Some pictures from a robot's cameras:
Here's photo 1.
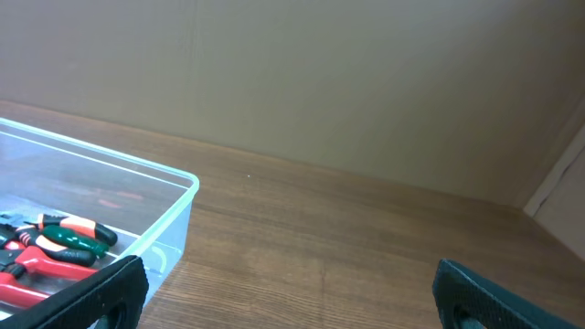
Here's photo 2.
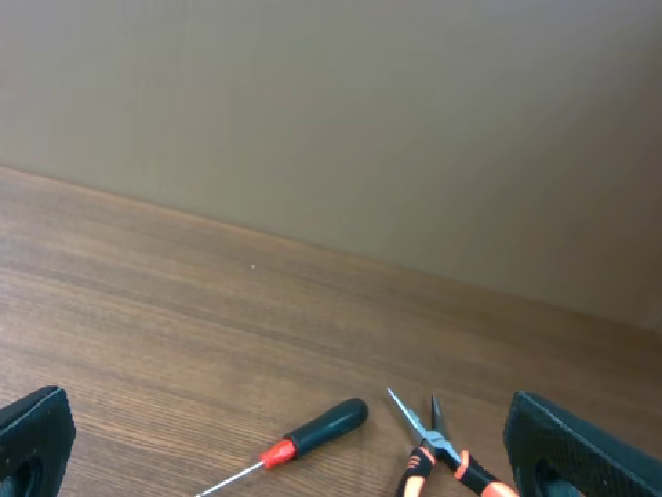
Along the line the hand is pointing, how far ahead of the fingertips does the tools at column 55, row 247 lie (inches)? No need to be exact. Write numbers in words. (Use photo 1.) Six inches.
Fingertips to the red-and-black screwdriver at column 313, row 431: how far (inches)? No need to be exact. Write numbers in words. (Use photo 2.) Ten inches.
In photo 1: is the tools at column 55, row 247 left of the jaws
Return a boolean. True
